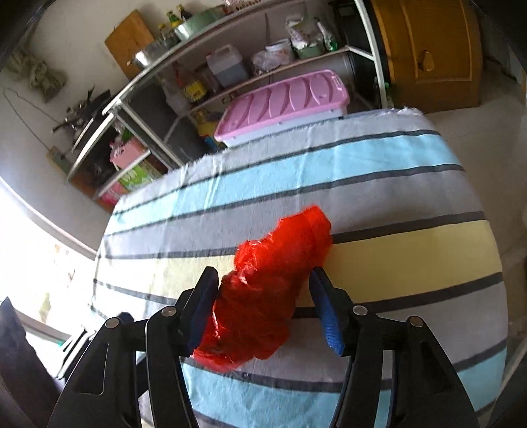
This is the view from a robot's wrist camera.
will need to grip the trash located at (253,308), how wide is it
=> 4.1 cm
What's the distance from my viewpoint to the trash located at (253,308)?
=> 9.9 cm
